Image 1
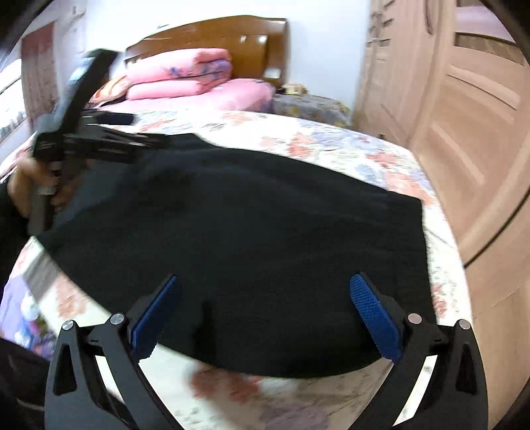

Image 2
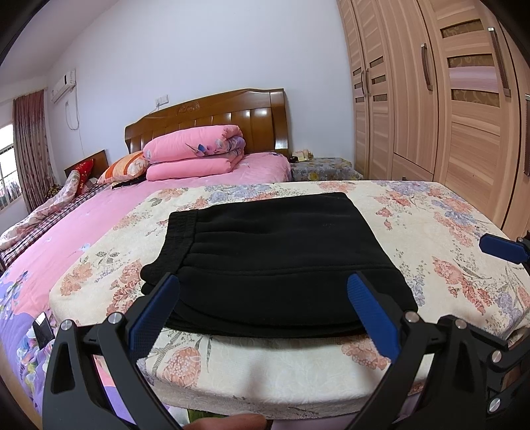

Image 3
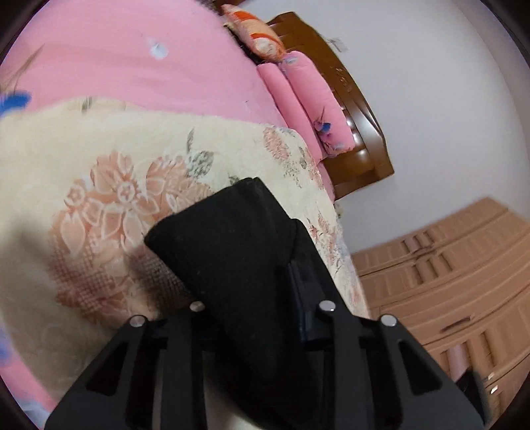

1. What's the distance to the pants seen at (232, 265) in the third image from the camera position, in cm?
9.4
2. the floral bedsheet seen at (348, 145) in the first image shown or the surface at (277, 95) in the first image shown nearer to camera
floral bedsheet seen at (348, 145) in the first image shown
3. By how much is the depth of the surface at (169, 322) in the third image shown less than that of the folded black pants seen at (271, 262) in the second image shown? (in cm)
15.1
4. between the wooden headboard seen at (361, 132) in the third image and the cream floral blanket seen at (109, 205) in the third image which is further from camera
wooden headboard
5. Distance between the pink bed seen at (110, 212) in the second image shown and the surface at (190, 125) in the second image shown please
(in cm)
113.4
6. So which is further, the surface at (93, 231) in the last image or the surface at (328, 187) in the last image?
surface at (328, 187) in the last image
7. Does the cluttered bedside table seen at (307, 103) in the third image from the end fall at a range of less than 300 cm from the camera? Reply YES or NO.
YES
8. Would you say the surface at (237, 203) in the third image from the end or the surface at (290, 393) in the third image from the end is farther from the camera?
surface at (237, 203) in the third image from the end
